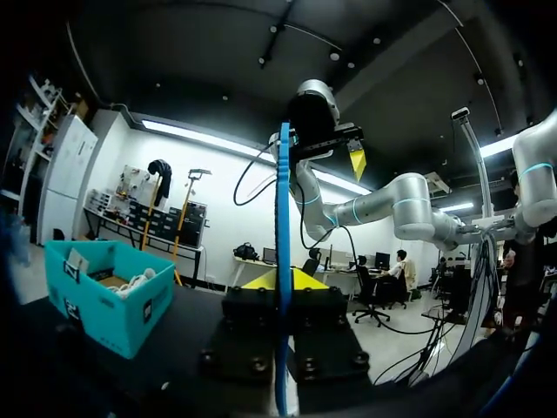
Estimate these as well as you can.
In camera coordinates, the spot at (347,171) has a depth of 147.6 inches.
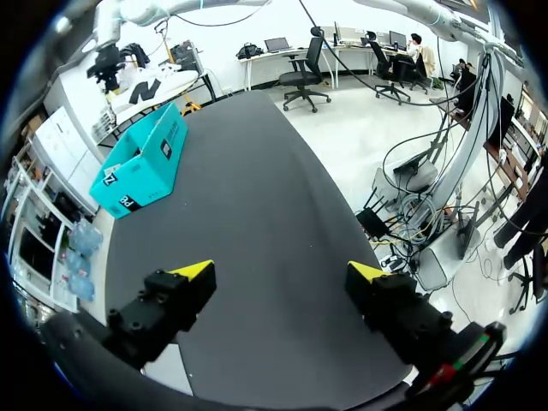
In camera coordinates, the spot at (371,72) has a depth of 111.2 inches.
